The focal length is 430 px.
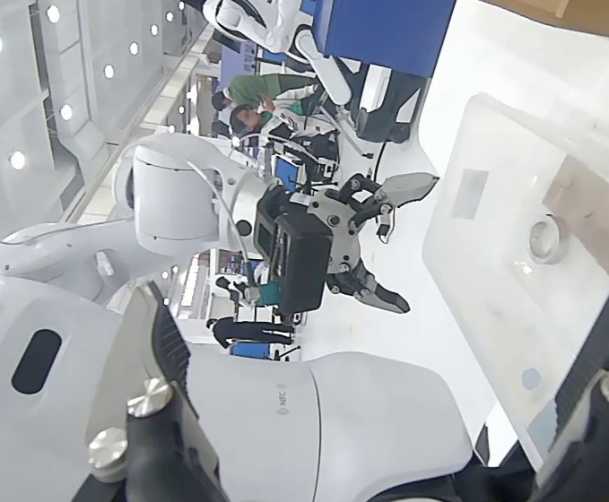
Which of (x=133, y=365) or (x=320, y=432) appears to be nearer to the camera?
(x=133, y=365)

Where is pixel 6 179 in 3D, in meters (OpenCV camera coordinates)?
(-2.946, -0.715, 4.623)

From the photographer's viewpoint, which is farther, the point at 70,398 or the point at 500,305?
the point at 500,305

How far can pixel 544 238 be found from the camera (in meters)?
0.408

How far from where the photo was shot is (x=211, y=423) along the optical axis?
0.442 m

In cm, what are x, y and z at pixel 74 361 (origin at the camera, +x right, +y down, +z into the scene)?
(-20.5, 10.1, 41.5)

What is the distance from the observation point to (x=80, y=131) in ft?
18.219

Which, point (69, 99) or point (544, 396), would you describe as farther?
point (69, 99)

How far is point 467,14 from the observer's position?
2.058 feet

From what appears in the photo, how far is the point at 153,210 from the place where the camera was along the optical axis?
41.2 centimetres

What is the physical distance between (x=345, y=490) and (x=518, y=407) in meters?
0.210

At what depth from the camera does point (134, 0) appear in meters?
6.053

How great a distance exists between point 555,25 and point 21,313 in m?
0.532

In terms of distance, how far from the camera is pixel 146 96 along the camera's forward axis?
6.678m

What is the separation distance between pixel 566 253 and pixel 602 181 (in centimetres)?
7.4

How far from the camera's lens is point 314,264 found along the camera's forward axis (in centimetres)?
29.7

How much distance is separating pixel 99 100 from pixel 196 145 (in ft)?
20.477
